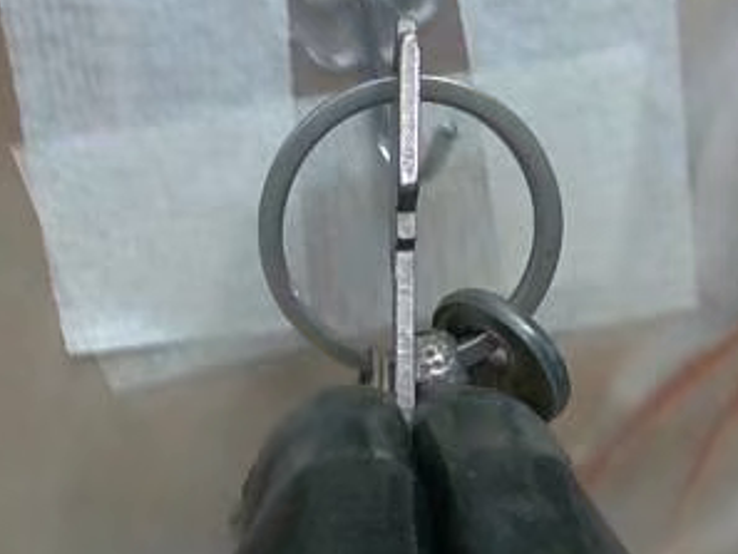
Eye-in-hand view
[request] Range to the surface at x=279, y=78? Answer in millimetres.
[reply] 142
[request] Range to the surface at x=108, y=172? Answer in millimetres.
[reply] 137
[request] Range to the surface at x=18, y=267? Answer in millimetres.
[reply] 136
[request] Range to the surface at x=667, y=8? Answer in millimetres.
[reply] 161
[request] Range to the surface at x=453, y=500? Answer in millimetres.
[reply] 72
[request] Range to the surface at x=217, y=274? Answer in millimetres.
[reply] 145
